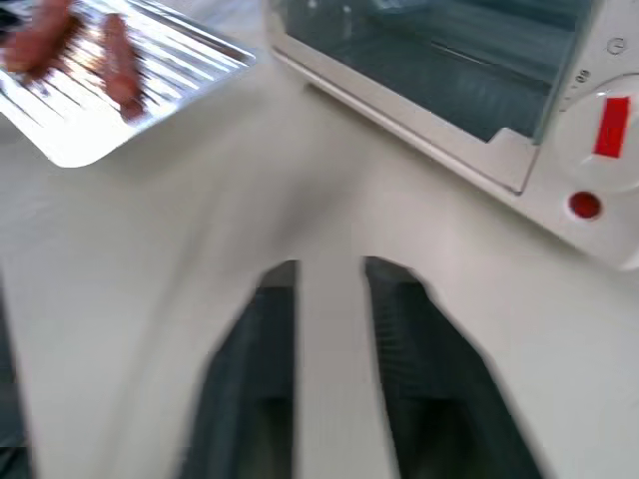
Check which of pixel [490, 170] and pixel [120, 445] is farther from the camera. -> Pixel [490, 170].
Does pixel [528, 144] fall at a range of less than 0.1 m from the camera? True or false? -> False.
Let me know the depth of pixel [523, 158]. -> 0.200 m.
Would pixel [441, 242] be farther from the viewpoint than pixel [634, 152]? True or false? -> True.
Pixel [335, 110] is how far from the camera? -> 0.333 m.
